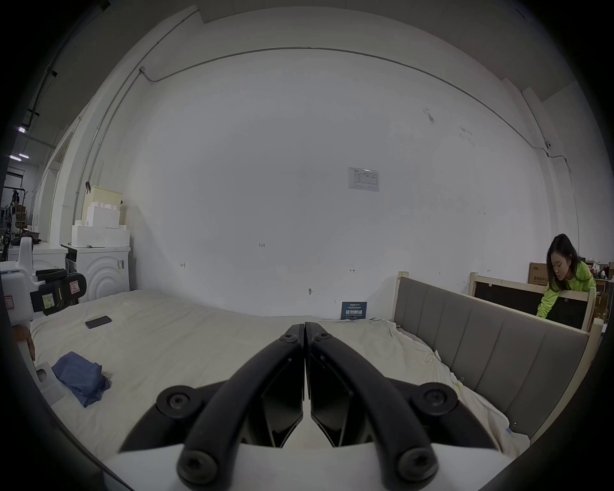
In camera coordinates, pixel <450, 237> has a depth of 119cm.
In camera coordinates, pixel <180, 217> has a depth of 119cm.
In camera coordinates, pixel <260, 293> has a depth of 118cm.
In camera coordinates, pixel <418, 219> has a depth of 119cm.
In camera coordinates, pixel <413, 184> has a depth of 119cm.
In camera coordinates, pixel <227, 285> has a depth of 118cm.
